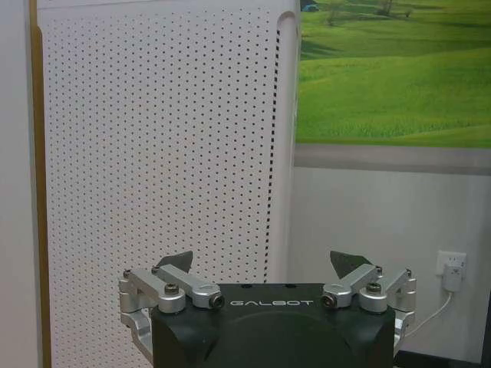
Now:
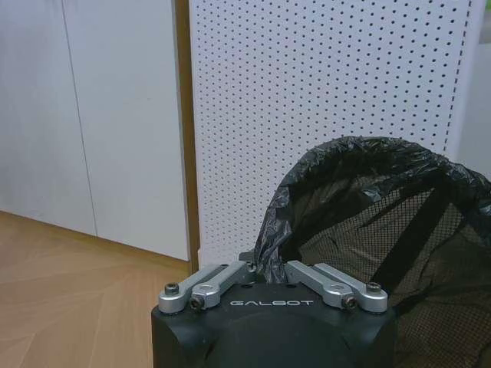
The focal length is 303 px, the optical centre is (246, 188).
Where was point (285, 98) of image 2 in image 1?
[137, 233]
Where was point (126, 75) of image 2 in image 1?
out of view
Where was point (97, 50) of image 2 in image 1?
out of view
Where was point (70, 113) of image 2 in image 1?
out of view
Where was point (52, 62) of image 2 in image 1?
out of view
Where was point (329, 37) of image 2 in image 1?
[173, 187]
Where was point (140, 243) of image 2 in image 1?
out of view
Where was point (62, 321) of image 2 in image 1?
out of view
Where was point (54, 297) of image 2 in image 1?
out of view
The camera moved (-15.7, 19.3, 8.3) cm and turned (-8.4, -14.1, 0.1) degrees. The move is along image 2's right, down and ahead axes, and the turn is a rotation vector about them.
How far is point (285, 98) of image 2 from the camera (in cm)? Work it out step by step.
Same point in image 1: (137, 233)
Lens distortion: small
With the camera's turn undone = (137, 233) rotated by (8.4, 14.1, -0.1) degrees = (217, 187)
Shift in y = 187 − 98 = 89 px
Pixels from centre = 187 − 188 = -1 px
Depth = (focal length × move down − pixels from centre × move ahead) / shift = (303 × 19.3 − (-1) × 8.3) / 89 = (5847.9 − (-8.3)) / 89 = 5856.2 / 89 = 65.8 cm
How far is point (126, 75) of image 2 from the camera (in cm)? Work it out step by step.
Same point in image 1: out of view, so can't triangulate
Depth by eye ≈ 85.2 cm
